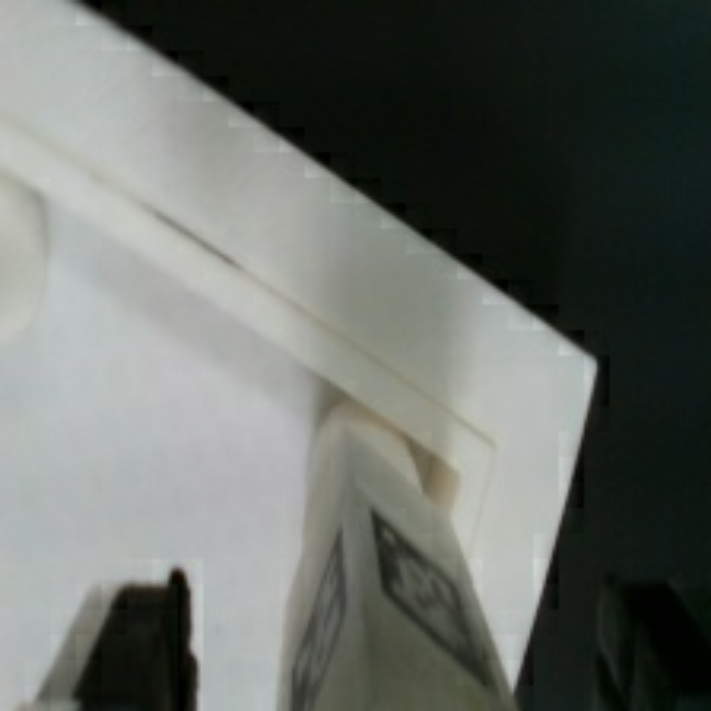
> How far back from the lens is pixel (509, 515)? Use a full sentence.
From where the picture was taken, pixel (509, 515) is about 5.1 inches away.
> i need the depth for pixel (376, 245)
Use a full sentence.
Along the camera's viewing axis, pixel (376, 245) is 4.7 inches out.
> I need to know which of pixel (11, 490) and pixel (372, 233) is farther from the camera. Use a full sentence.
Between pixel (11, 490) and pixel (372, 233), the one lying at greater depth is pixel (11, 490).
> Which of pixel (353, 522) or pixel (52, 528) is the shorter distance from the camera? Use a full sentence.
When pixel (353, 522) and pixel (52, 528) are compared by distance to the camera, the closer is pixel (353, 522).
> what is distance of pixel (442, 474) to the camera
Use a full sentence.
From the lens, pixel (442, 474) is about 5.1 inches away.
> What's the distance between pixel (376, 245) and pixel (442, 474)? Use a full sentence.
The distance separating pixel (376, 245) and pixel (442, 474) is roughly 1.5 inches.
